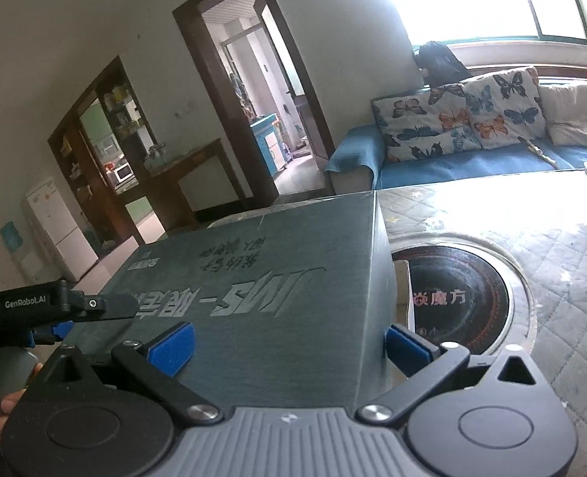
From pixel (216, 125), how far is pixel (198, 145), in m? 0.28 m.
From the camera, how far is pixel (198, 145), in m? 2.49 m.
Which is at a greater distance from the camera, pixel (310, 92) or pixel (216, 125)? Pixel (216, 125).
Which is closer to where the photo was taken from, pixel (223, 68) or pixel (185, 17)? Pixel (185, 17).
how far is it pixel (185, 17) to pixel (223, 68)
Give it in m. 0.61 m.
